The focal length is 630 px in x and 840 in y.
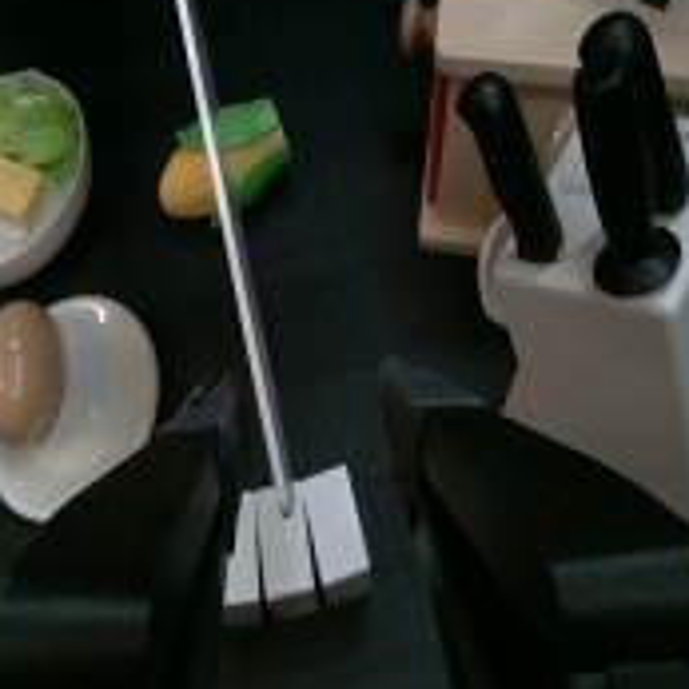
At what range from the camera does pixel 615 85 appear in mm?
165

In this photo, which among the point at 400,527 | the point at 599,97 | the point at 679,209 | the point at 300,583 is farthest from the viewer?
the point at 400,527

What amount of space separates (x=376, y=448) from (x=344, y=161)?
13.6cm

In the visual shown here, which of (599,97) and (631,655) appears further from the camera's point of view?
(599,97)

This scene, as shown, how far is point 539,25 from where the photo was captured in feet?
0.863

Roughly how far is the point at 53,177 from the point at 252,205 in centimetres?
11.8

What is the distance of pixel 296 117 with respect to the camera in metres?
0.389

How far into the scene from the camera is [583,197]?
0.225 meters

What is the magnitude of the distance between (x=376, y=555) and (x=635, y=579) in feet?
0.735

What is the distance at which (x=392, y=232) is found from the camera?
0.355 metres

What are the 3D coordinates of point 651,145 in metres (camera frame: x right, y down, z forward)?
(0.088, -0.043, 0.190)

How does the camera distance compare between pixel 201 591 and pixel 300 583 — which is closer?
pixel 201 591

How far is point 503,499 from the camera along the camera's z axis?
0.298 feet

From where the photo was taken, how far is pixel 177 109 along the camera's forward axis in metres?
0.397

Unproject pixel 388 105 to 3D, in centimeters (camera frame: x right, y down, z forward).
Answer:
(2.6, -11.0, 38.8)

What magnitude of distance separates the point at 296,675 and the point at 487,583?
0.186 metres

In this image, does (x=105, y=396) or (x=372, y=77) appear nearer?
(x=105, y=396)

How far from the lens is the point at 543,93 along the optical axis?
26.6 cm

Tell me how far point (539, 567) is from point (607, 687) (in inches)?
0.48

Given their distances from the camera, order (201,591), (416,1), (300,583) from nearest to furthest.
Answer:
(201,591) < (300,583) < (416,1)

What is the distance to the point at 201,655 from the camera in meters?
0.108

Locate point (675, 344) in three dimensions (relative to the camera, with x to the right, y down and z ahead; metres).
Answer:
(0.097, 0.000, 0.193)

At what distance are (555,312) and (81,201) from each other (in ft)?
0.874
